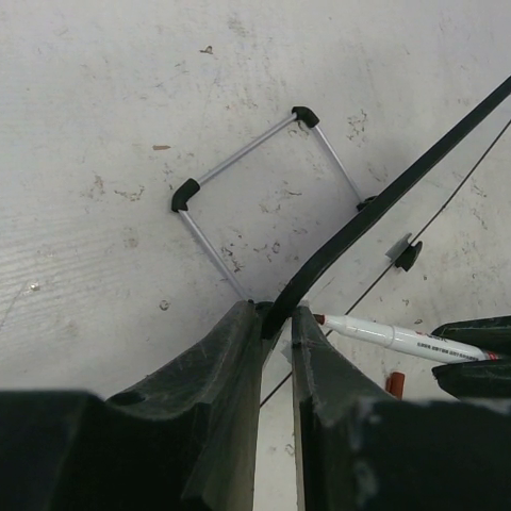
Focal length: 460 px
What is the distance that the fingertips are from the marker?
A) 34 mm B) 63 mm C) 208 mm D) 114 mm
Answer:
B
